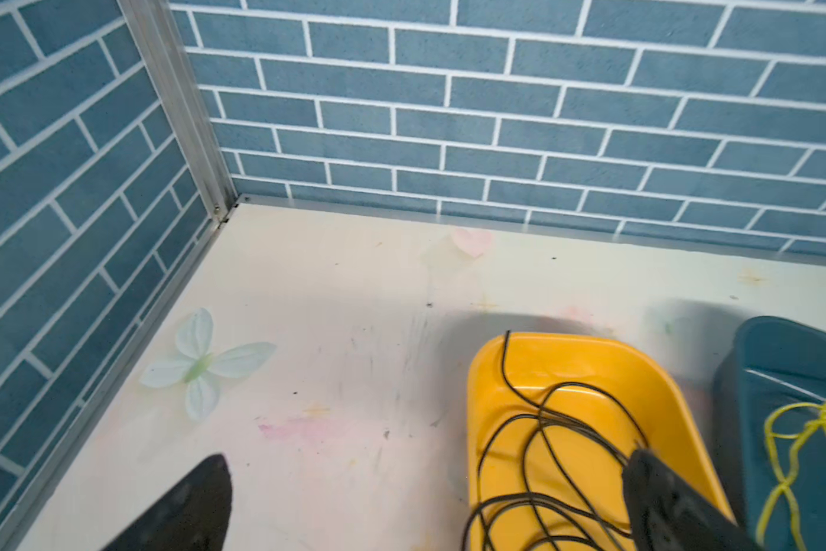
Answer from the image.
> Say left or right: where is the yellow bin at <547, 360> relative to the gripper in the picture? Return JSON.
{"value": "right"}
> If the gripper moves right, does it get farther from the dark blue bin at <787, 362>? Return JSON.
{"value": false}
